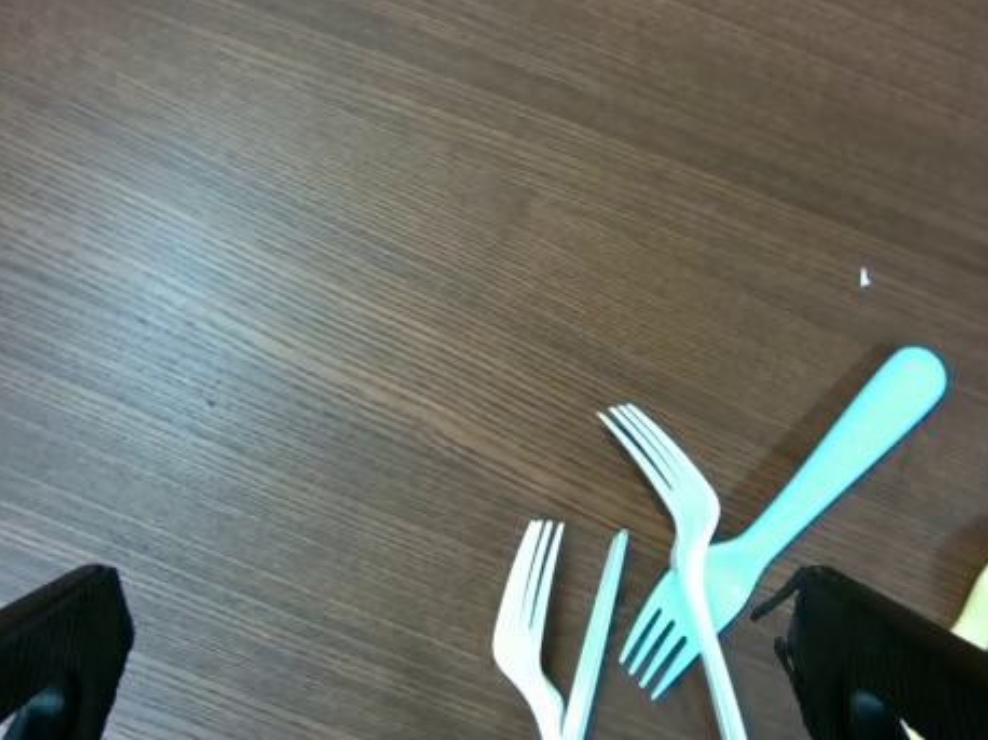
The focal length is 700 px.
Which side of the white fork located at (516, 643) needs a block so the blue fork located at (904, 387) can't slide sideways into it, left or right, from the camera's view?
=> Right.
Which way should the wrist shift in the image, right or left, to go from hovering above the white fork located at (516, 643) to hovering above the blue fork located at (904, 387)?
=> Right.
